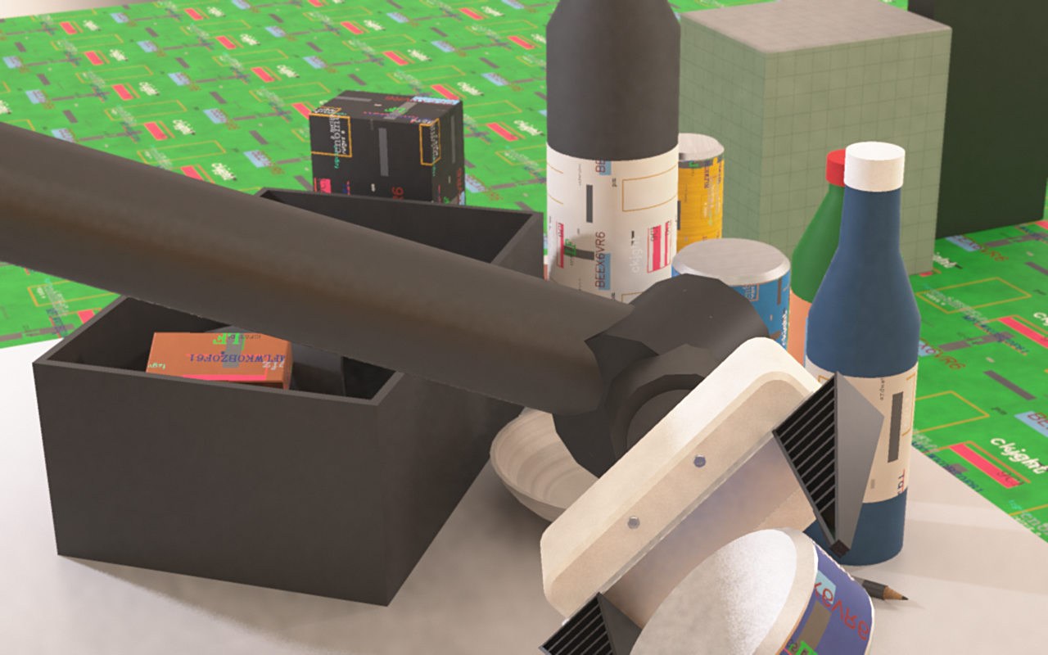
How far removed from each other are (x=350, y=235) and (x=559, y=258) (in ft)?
1.480

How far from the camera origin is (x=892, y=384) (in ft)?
3.151

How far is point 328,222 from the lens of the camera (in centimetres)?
78.1

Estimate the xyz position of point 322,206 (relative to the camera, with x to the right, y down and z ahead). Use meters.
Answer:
(-0.136, -0.082, 1.226)

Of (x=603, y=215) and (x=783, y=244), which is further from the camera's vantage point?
(x=783, y=244)

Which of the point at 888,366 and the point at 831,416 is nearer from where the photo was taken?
the point at 831,416

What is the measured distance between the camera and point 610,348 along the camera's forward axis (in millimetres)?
780

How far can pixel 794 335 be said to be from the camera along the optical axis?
1.059 m

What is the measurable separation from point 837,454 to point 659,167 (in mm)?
591

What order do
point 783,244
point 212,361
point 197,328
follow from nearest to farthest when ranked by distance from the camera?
1. point 212,361
2. point 197,328
3. point 783,244

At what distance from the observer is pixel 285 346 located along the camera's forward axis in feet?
3.317

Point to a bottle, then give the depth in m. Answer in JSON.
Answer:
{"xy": [871, 340], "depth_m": 0.947}

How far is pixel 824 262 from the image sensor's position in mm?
1027

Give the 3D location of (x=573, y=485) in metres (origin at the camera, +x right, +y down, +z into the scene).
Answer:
(0.030, 0.095, 1.083)

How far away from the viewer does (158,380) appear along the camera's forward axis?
0.957 metres

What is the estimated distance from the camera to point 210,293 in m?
0.761

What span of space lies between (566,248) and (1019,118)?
250.7 centimetres

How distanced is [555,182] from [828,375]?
0.980 ft
